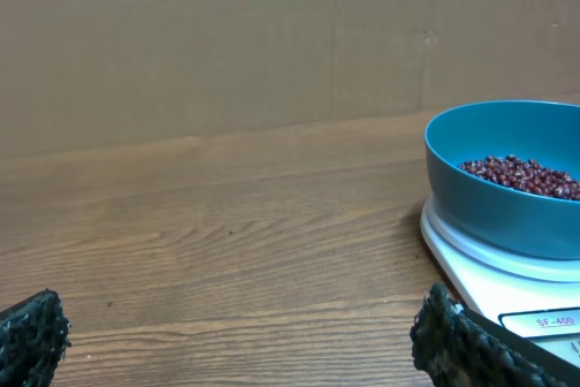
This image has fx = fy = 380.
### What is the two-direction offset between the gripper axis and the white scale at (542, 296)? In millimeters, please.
right 207 millimetres / down 116 millimetres

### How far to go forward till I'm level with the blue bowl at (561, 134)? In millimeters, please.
250 millimetres

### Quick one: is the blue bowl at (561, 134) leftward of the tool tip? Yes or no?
no

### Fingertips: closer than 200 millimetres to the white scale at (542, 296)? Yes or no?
no

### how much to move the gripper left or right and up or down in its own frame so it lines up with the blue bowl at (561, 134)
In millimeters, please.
right 283 millimetres / down 38 millimetres

